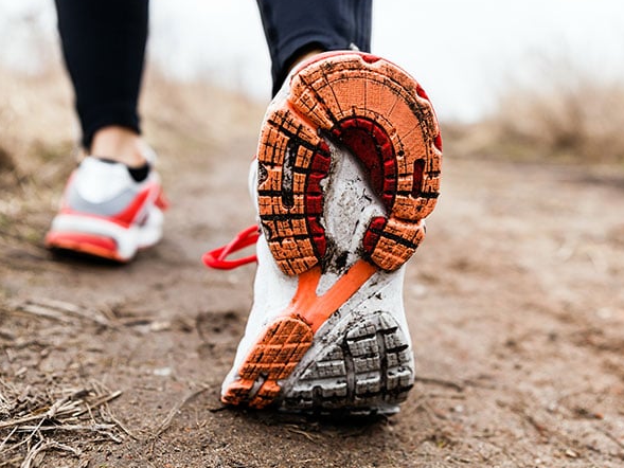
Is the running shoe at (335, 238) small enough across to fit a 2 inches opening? No.
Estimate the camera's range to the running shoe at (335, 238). 15.6 inches.
